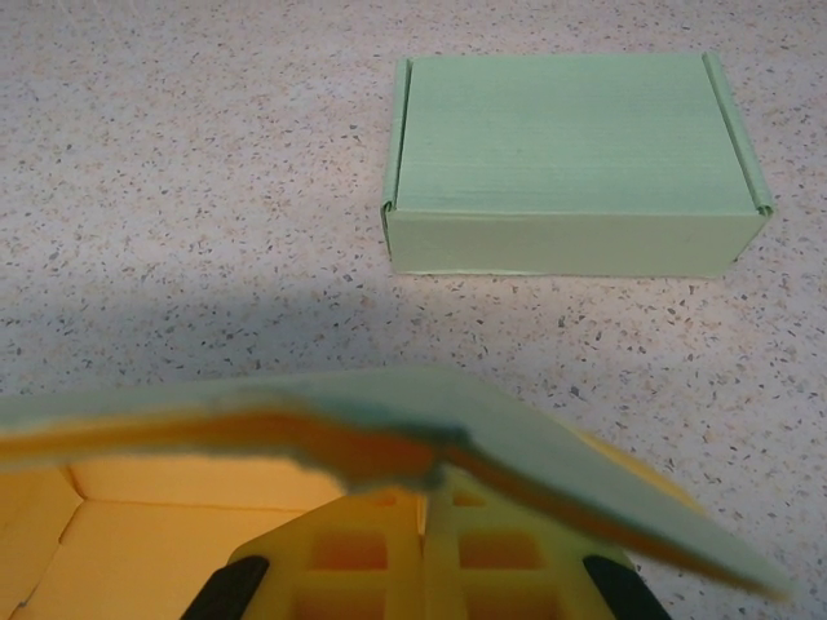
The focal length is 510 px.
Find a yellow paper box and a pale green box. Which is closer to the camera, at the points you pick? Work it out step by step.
Yellow paper box: at (113, 532), depth ≈ 18.2 cm
Pale green box: at (587, 164), depth ≈ 20.8 cm
Comparison: 18.2 < 20.8
Closer: yellow paper box
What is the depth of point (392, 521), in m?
0.073
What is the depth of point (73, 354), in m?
0.224
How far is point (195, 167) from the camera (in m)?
0.282
